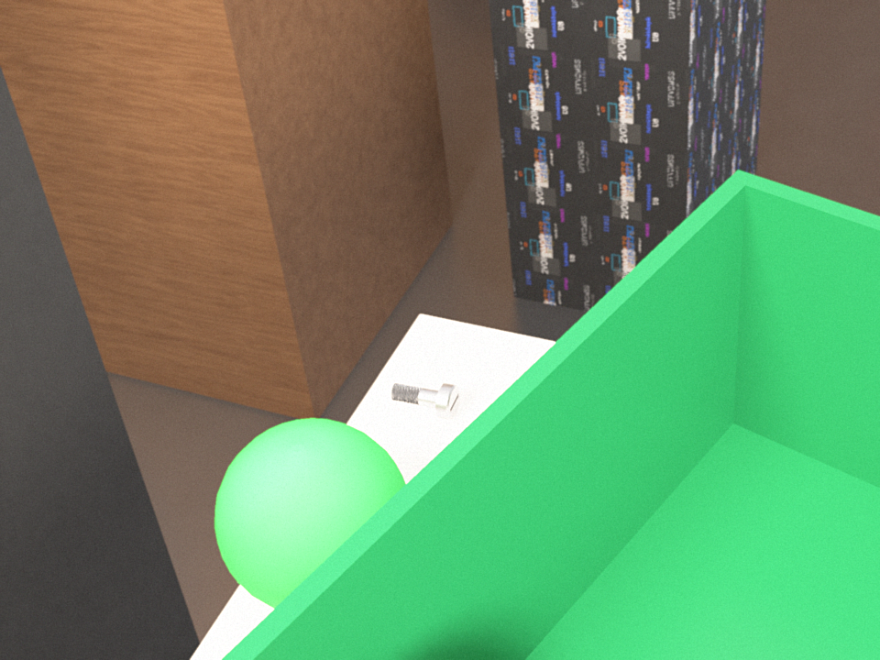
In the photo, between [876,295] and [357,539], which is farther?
[876,295]

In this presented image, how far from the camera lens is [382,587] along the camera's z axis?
0.391 metres

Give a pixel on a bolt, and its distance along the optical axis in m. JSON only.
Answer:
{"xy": [430, 398], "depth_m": 0.581}

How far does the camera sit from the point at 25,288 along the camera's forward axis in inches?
28.17

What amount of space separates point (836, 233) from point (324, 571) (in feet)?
0.713

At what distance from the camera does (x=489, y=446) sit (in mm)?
410

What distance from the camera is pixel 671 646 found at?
0.484 metres

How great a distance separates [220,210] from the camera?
1.729 meters

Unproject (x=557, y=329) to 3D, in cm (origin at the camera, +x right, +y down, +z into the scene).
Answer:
(17.2, -0.1, 203.2)

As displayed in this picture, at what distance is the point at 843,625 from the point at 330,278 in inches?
56.66

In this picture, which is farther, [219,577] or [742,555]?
[219,577]

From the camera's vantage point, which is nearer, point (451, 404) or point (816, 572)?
point (816, 572)

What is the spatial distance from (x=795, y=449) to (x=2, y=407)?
40.4 cm

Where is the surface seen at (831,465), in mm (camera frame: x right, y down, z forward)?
(152, 52, 539)

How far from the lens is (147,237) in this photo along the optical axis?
1.821m

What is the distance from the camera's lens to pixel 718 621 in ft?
1.606

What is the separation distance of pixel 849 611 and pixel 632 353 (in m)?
0.123

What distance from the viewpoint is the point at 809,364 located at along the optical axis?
516 mm
